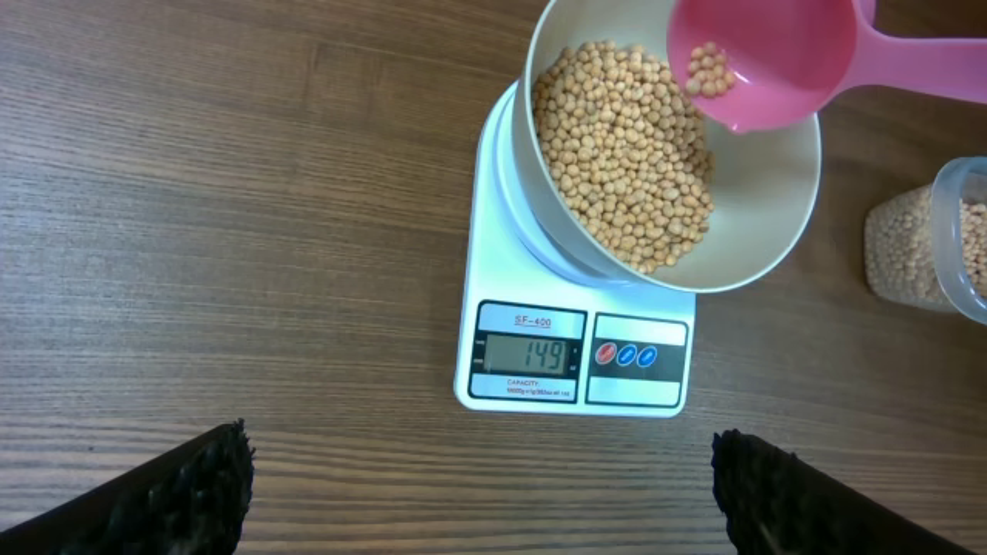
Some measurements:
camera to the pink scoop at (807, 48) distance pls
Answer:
About 7.6 in
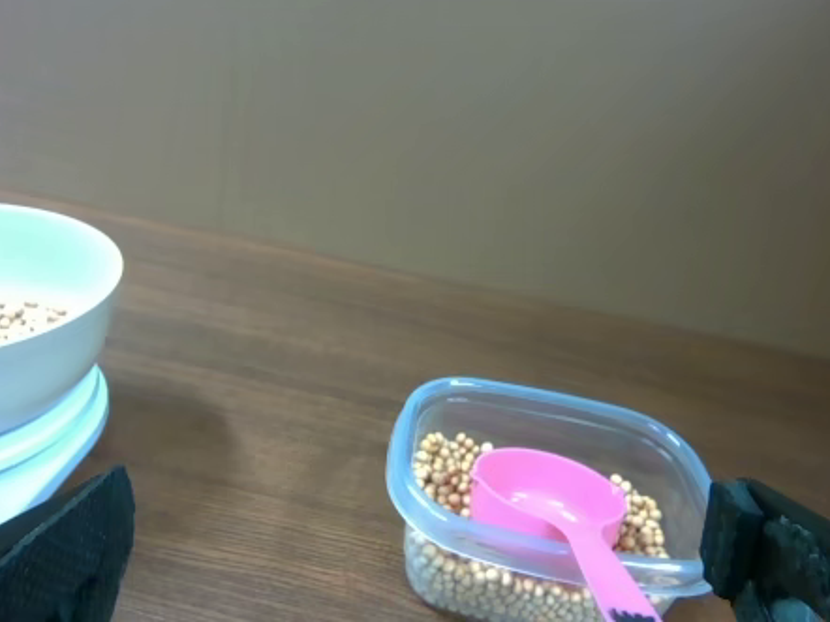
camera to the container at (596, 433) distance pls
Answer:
About 13.5 in
